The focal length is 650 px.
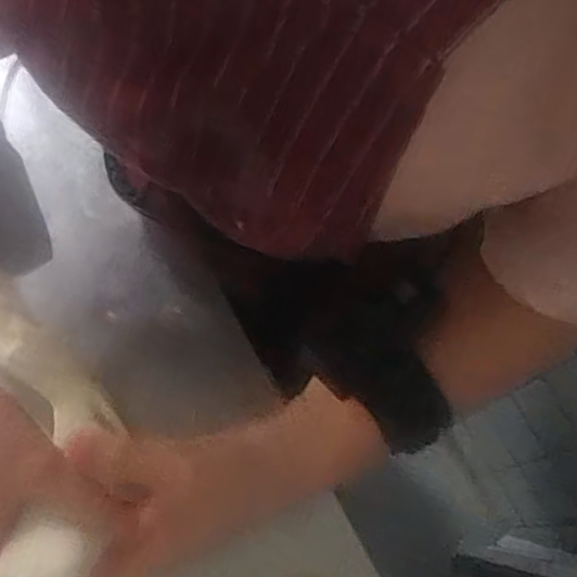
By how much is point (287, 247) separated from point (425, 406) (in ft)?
0.378

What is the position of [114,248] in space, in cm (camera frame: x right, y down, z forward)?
(-13.1, -2.9, 47.8)

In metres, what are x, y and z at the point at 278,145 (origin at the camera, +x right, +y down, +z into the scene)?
(-0.005, -0.050, 0.240)

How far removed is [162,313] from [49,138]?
6.91 inches

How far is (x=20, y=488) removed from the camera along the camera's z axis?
0.279 metres

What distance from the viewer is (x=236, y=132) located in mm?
244

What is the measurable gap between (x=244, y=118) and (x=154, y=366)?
250 millimetres

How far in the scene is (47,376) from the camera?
396mm

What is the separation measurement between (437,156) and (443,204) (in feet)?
0.070

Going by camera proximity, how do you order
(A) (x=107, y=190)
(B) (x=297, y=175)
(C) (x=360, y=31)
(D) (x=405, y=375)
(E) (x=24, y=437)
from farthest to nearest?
(A) (x=107, y=190), (D) (x=405, y=375), (E) (x=24, y=437), (B) (x=297, y=175), (C) (x=360, y=31)

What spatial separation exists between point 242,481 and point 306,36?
21.5cm

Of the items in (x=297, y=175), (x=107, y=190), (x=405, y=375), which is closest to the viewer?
(x=297, y=175)

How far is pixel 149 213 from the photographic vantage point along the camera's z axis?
45.4 cm

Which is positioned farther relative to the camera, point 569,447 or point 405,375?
point 569,447

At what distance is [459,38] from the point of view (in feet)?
0.615

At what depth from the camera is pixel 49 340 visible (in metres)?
0.406

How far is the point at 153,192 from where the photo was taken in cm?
44.3

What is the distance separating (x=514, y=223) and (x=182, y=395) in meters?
0.238

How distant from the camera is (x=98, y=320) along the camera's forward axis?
0.458 meters

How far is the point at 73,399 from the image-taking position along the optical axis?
0.390 meters

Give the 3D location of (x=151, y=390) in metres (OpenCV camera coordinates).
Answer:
(-0.096, 0.071, 0.440)

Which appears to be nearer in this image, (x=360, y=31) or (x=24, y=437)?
(x=360, y=31)

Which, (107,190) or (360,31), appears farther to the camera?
(107,190)
